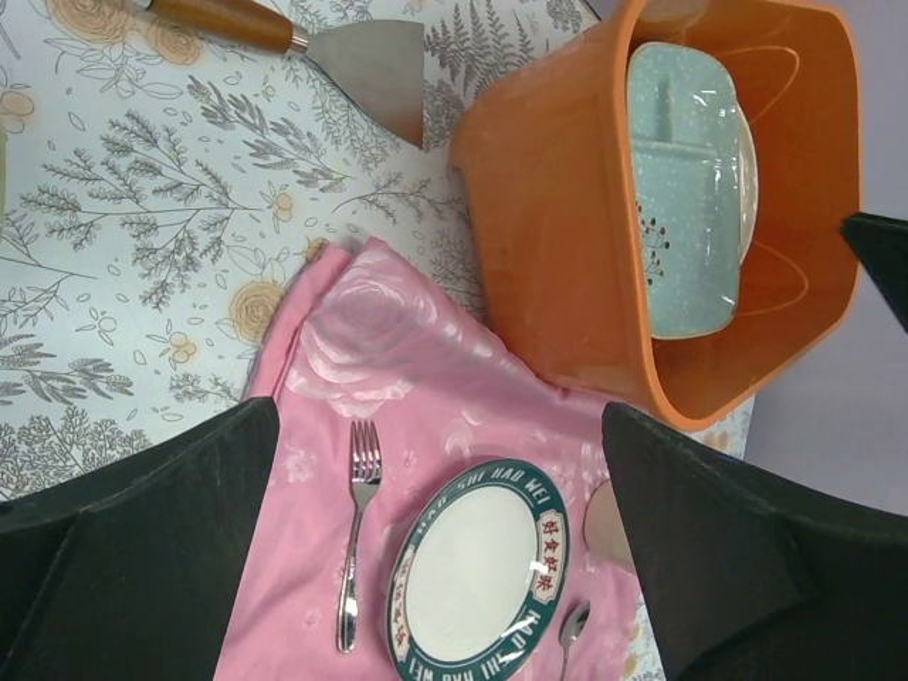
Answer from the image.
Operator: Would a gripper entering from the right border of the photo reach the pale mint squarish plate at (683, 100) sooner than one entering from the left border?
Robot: yes
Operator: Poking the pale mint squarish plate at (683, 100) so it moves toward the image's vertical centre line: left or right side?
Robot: right
